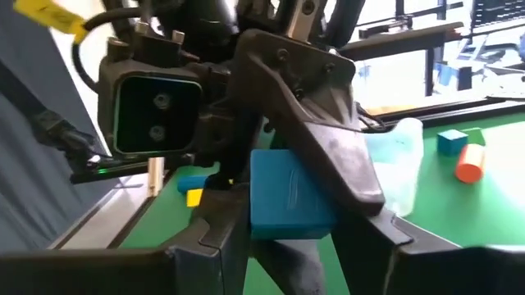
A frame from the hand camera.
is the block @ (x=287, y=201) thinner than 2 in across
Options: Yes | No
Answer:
Yes
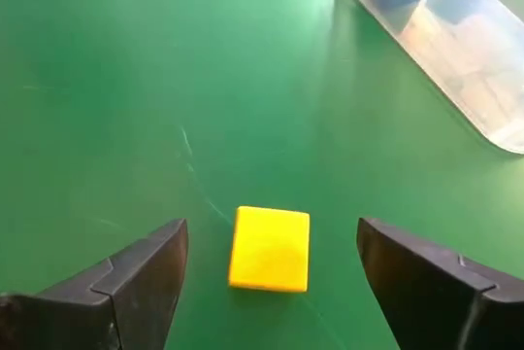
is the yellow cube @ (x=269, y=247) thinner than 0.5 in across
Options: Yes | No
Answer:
No
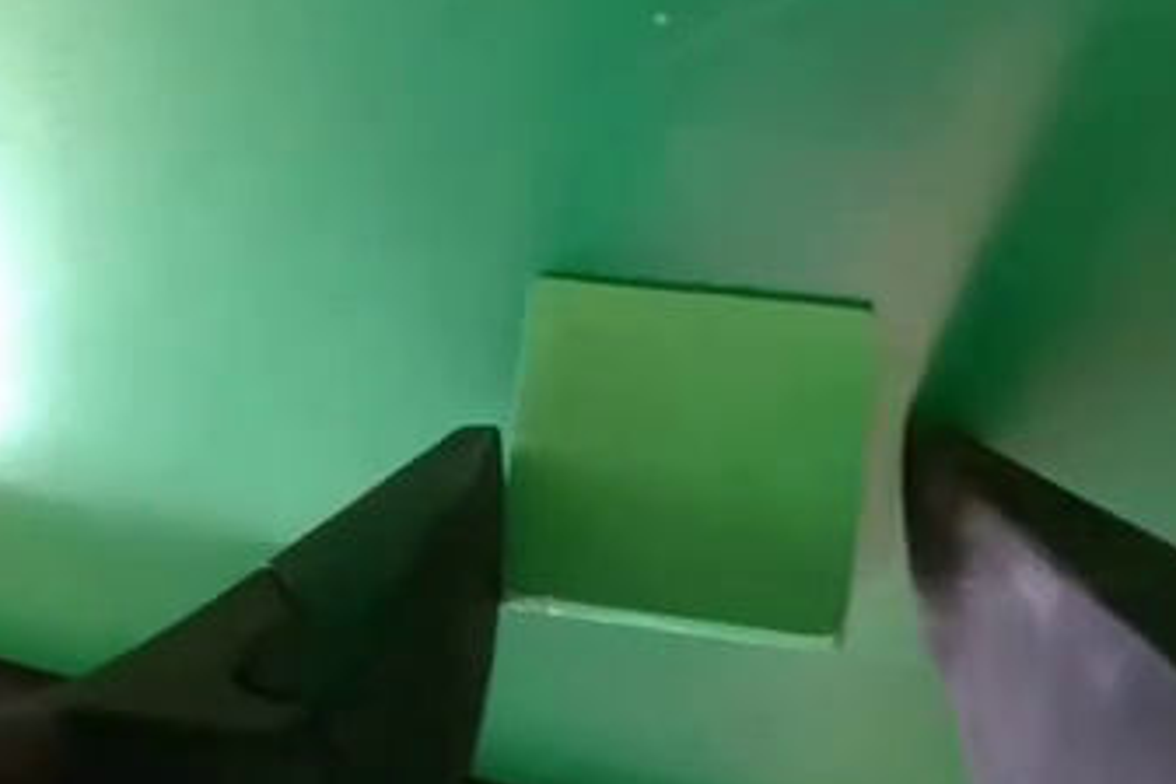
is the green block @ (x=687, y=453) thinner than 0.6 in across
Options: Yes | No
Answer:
No
